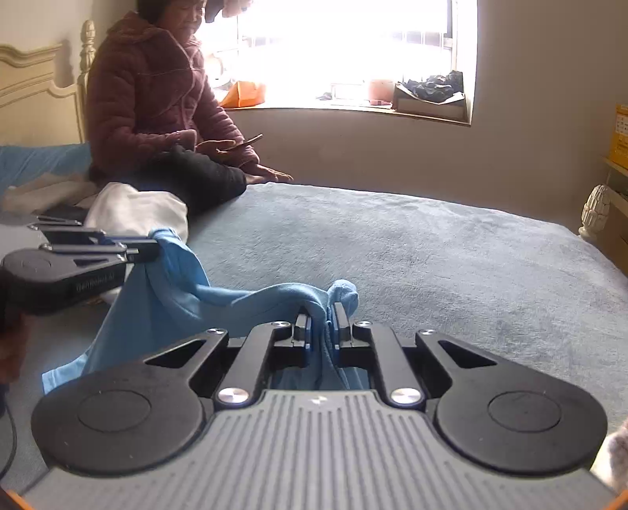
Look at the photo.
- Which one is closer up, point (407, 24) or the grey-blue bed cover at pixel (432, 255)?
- the grey-blue bed cover at pixel (432, 255)
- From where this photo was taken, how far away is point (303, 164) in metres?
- 1.46 meters
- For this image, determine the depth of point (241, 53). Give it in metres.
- 1.90 meters
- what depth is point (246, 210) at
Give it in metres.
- 0.64 meters
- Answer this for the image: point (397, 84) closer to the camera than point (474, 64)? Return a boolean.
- false
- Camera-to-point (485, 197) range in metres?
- 1.21 meters
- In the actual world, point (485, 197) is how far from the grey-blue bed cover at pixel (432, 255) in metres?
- 0.98 meters
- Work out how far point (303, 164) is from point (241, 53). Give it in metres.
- 1.30 meters
